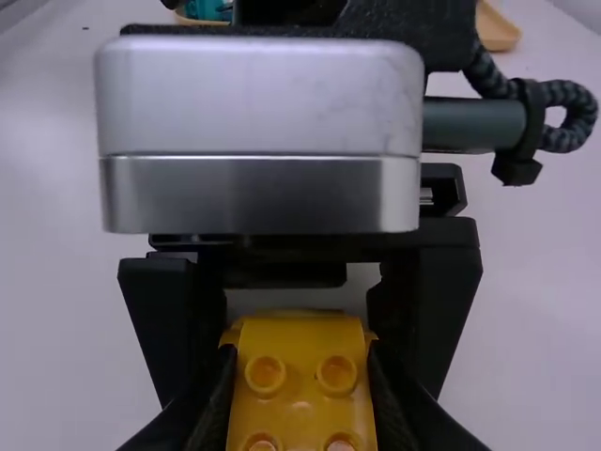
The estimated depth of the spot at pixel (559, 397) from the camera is 14.1 cm.
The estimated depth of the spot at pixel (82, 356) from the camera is 14.5 cm.
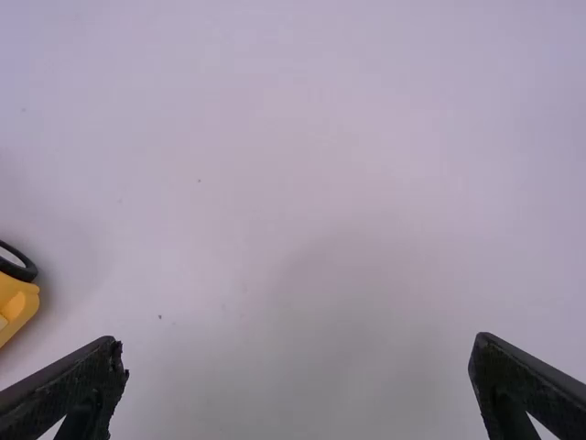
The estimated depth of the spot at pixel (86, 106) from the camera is 17.5 cm.
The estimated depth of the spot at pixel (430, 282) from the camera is 16.7 cm.
